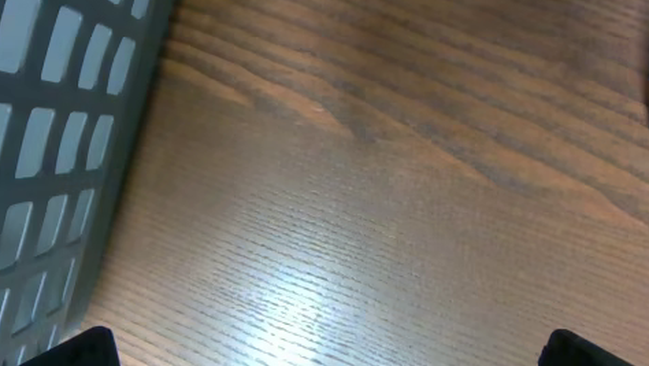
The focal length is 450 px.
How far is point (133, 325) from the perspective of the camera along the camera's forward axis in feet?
0.884

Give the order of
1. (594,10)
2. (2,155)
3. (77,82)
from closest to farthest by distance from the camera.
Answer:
1. (2,155)
2. (77,82)
3. (594,10)

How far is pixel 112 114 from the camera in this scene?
21.3cm

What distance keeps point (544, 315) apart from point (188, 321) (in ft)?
0.668

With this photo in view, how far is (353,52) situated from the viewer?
245 mm

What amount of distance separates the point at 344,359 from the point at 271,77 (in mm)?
166

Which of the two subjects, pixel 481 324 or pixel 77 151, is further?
pixel 481 324

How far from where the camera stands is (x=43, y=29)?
0.145 metres

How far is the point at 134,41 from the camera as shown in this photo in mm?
211

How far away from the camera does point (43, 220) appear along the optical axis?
0.181m

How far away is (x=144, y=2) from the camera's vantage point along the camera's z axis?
0.208m

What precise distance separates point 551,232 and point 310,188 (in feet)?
0.434

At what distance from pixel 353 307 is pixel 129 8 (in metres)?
0.187

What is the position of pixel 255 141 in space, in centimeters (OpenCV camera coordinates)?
(-3.9, -2.3, 25.4)

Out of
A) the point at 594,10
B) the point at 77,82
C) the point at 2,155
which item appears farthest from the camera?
the point at 594,10

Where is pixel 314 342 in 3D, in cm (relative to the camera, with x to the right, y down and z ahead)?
(-0.6, 9.2, 25.5)

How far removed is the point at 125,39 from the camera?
20.1cm

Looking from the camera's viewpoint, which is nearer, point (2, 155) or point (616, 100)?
point (2, 155)

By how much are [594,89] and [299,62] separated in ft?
0.512

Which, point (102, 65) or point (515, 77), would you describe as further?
point (515, 77)

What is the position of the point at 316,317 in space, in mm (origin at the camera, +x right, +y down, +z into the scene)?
(-4, 78, 254)

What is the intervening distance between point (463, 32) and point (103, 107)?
183 millimetres

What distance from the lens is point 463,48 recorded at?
0.779 ft
